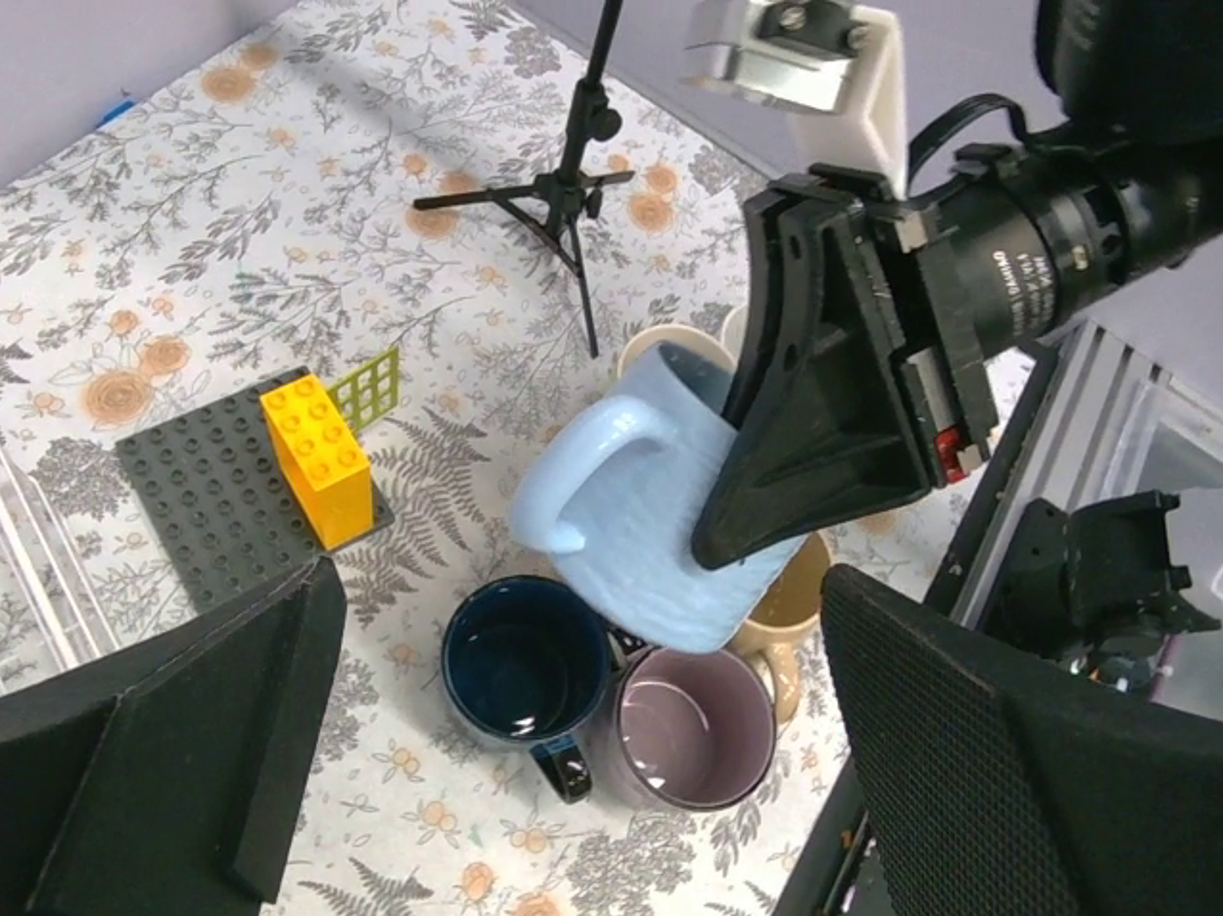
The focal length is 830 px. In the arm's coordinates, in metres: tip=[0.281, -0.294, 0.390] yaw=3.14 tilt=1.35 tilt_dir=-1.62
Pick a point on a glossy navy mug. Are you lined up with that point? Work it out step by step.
Glossy navy mug: at (526, 662)
Where the gripper would land if lowered vertically: (444, 790)
Gap right in the image ~ 0.043 m
Gap up in the image ~ 0.074 m
Image right, in the arm's axes = (cos(yaw), sin(yaw)) = (cos(3.14), sin(3.14)) = (-1.000, 0.002)
Image up, in the arm's axes = (-sin(yaw), cos(yaw)) = (-0.002, -1.000)
Move = gap right * image right + gap up * image up = 0.043 * (-1.000, 0.002) + 0.074 * (-0.002, -1.000) = (-0.043, -0.074) m
Target = tip + move = (0.281, -0.294) + (-0.043, -0.074) = (0.238, -0.368) m
Distance to move = sqrt((-0.043)**2 + (-0.074)**2) = 0.086 m
Lined up (within 0.02 m)? 0.086 >= 0.02, so no
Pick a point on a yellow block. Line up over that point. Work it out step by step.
Yellow block: at (323, 458)
Where the gripper would land if lowered vertically: (444, 790)
Gap right in the image ~ -0.082 m
Gap up in the image ~ 0.151 m
Image right, in the arm's axes = (cos(yaw), sin(yaw)) = (cos(3.14), sin(3.14)) = (-1.000, 0.002)
Image up, in the arm's axes = (-sin(yaw), cos(yaw)) = (-0.002, -1.000)
Move = gap right * image right + gap up * image up = -0.082 * (-1.000, 0.002) + 0.151 * (-0.002, -1.000) = (0.082, -0.151) m
Target = tip + move = (0.281, -0.294) + (0.082, -0.151) = (0.363, -0.445) m
Distance to move = sqrt(0.082**2 + (-0.151)**2) = 0.172 m
Already lined up (within 0.02 m)? 0.172 >= 0.02, so no
